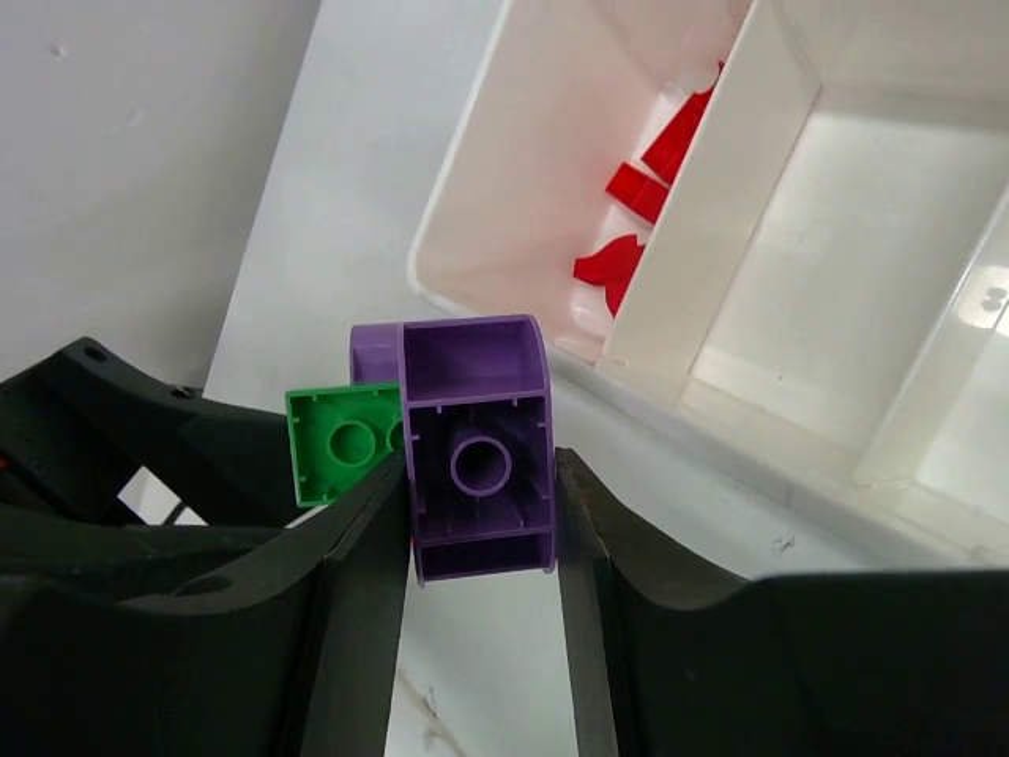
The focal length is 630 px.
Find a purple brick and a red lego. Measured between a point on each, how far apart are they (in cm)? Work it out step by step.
Purple brick: at (475, 377), depth ≈ 14.7 cm
Red lego: at (632, 188), depth ≈ 27.2 cm
Difference in the image plane ≈ 10.4 cm
Depth difference = 27.2 - 14.7 = 12.5 cm
Distance = sqrt(difference in the image plane^2 + depth difference^2) = sqrt(10.4^2 + 12.5^2) = 16.3 cm
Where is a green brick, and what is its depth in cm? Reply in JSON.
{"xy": [344, 426], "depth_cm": 16.5}
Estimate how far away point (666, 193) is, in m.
0.267
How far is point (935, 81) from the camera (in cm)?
19.7
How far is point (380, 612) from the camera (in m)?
0.101
